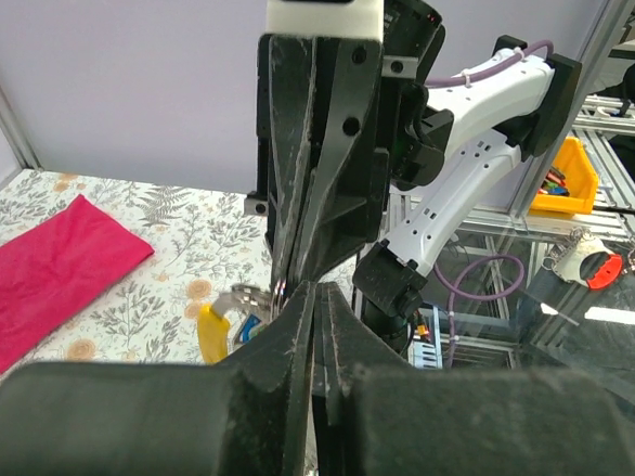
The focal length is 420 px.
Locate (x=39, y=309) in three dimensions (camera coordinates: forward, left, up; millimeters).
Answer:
(608, 401, -103)

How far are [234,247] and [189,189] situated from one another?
0.20 m

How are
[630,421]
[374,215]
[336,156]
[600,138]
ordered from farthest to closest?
[600,138] → [630,421] → [374,215] → [336,156]

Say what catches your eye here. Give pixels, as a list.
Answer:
- keyring (245, 297)

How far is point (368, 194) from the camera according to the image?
0.21 metres

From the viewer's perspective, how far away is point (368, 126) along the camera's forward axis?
0.657 ft

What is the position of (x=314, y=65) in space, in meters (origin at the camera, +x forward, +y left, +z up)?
(0.191, 0.001, 0.078)

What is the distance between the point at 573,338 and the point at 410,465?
28.71 inches

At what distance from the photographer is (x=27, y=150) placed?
0.89 metres

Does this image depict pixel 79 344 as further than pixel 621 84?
No

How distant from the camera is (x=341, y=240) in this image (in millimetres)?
214

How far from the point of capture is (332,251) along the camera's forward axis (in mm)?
202

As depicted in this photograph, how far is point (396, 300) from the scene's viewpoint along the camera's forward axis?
1.701ft

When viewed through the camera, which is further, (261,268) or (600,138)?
(600,138)

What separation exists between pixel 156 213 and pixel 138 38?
0.991 feet

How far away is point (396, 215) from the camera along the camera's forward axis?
2.643 feet

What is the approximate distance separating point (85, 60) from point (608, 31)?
84.0cm

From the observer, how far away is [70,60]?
29.60 inches
